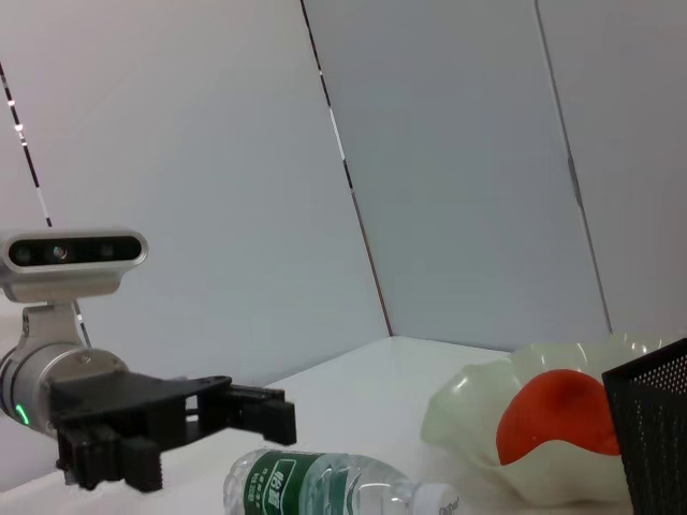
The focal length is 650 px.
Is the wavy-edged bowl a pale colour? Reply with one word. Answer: Yes
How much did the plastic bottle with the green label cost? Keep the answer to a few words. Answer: Can't tell from the photo.
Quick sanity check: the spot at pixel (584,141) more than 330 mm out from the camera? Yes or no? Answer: Yes
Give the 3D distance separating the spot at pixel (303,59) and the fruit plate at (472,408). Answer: Approximately 587 mm
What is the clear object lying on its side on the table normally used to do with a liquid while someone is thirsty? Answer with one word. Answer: Drinking
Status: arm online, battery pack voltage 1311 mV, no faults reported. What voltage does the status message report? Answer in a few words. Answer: 1311 mV
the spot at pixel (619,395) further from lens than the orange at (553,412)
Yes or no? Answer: No
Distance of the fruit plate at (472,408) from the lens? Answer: Approximately 533 mm
